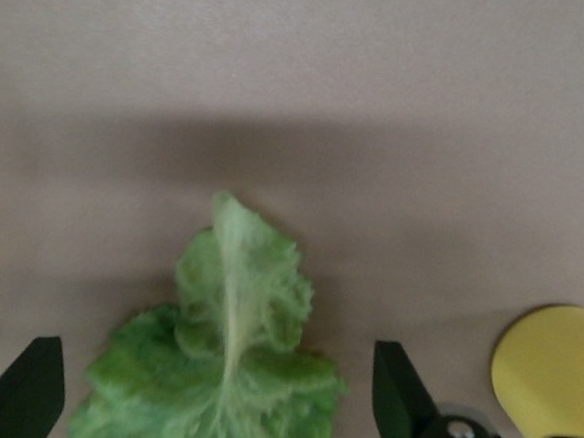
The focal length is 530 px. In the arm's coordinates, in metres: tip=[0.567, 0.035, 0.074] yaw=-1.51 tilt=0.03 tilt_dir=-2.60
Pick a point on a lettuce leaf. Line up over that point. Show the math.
Lettuce leaf: at (205, 399)
Spot straight below the gripper: (229, 289)
Error right in the picture: about -0.011 m
Error up in the picture: about -0.055 m
Picture right, in the arm's axes = (cos(yaw), sin(yaw)) = (cos(-1.51), sin(-1.51)) = (0.061, -0.998)
Picture up, in the arm's axes = (-sin(yaw), cos(yaw)) = (0.998, 0.061)
Move = error right * picture right + error up * picture up = -0.011 * (0.061, -0.998) + (-0.055) * (0.998, 0.061) = (-0.056, 0.008) m
Target = tip + move = (0.567, 0.035) + (-0.056, 0.008) = (0.511, 0.043) m
Distance to move = sqrt((-0.056)^2 + 0.008^2) = 0.057 m
Lined up to begin with (within 0.02 m)? 0.057 >= 0.02, so no
